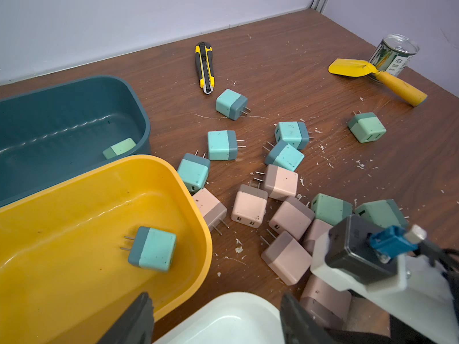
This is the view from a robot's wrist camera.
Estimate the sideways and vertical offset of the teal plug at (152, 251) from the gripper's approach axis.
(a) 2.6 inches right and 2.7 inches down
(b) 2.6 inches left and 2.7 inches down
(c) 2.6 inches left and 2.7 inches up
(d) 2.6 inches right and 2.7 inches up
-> b
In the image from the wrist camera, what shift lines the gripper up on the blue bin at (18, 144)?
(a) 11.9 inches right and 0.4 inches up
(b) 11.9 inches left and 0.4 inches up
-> b
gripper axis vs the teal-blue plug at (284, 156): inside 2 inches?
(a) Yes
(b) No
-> b
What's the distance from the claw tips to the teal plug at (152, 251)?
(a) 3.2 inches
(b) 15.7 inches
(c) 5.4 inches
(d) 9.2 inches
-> c
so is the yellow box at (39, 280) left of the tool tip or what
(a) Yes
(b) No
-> a
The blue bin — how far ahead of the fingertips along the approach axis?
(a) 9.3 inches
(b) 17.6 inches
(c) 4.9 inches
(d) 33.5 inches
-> a
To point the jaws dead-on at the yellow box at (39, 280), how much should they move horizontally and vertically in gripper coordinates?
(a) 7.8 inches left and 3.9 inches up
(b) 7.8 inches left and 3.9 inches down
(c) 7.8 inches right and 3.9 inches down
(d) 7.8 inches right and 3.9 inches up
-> b
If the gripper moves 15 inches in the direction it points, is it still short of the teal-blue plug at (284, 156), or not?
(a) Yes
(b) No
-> b
